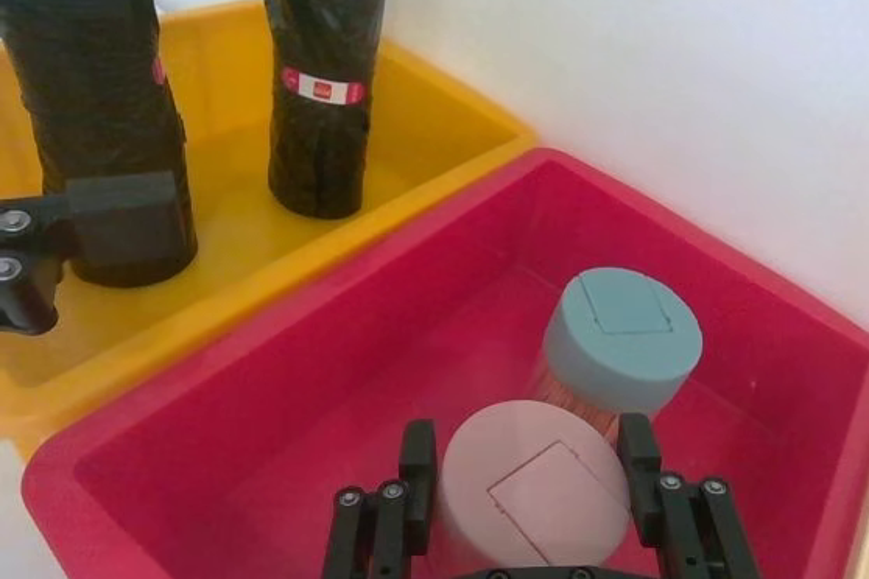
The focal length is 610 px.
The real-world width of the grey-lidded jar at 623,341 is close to 44 millimetres.
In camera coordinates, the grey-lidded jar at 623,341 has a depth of 185 millimetres.
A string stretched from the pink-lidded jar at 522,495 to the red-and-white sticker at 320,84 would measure 195 millimetres.
